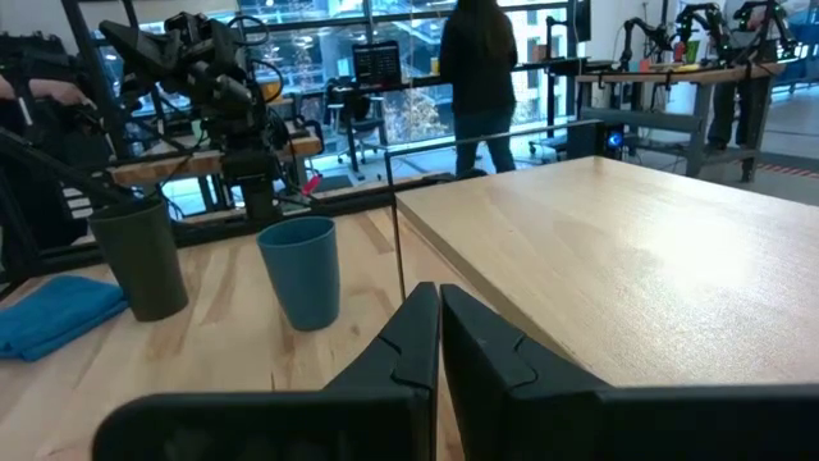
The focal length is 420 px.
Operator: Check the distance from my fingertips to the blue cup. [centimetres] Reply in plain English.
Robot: The straight-line distance between the gripper tips and the blue cup is 31.7 centimeters.
